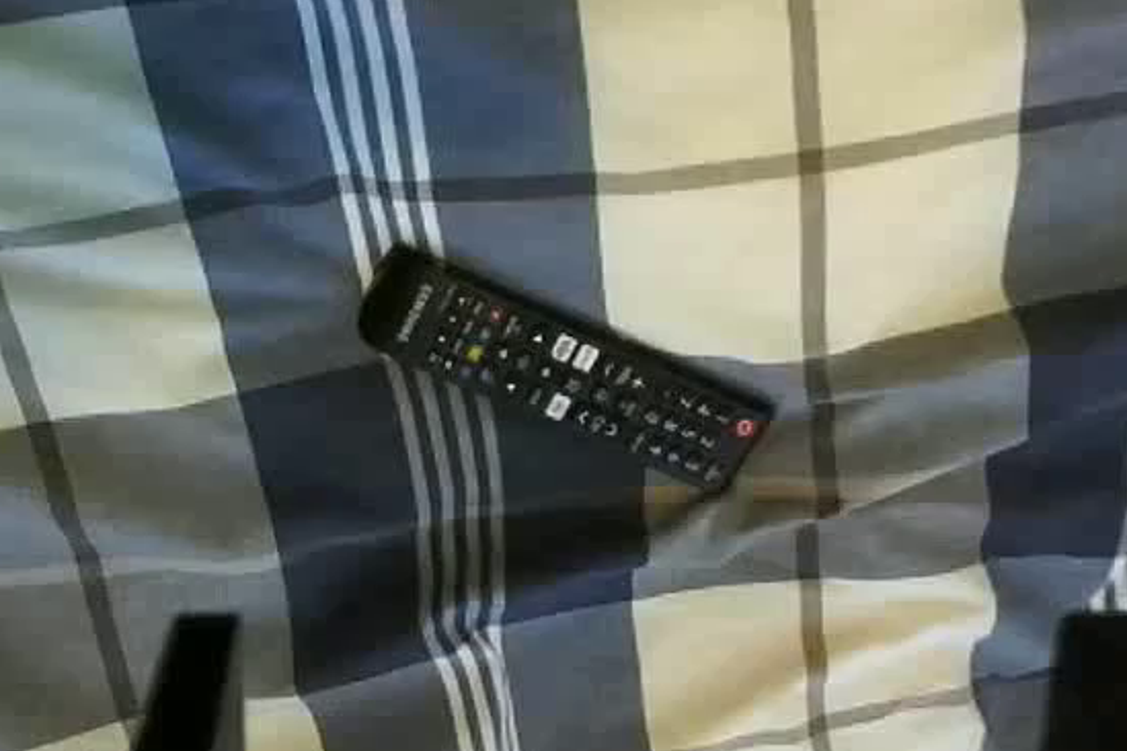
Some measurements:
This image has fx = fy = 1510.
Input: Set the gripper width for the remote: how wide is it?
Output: 4.2 centimetres.
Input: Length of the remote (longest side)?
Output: 16.9 centimetres.
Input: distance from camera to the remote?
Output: 60.2 centimetres.
